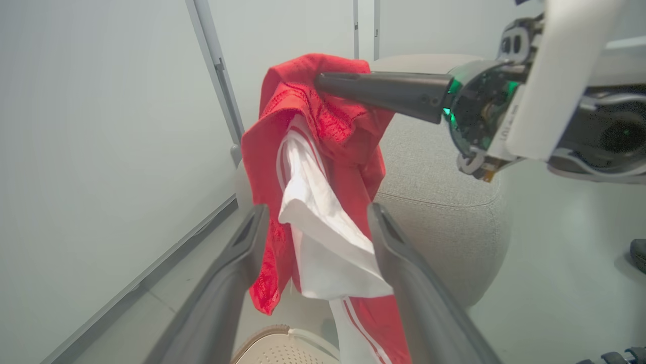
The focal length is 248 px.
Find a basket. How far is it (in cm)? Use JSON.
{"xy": [274, 349], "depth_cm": 44.6}
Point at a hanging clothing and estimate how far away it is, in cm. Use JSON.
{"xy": [327, 127], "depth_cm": 16.1}
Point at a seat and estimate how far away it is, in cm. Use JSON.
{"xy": [440, 187], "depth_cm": 38.7}
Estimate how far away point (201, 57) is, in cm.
68.9
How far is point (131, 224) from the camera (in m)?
0.61
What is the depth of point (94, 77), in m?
0.48
